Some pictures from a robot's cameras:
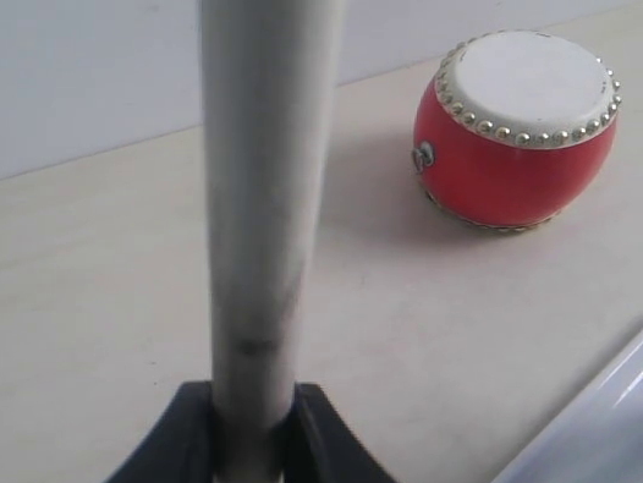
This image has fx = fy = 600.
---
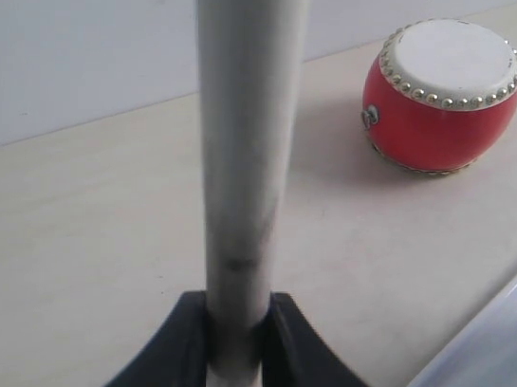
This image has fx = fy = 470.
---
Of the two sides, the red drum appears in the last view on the right.
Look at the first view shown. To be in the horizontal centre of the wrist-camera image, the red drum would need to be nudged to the left.
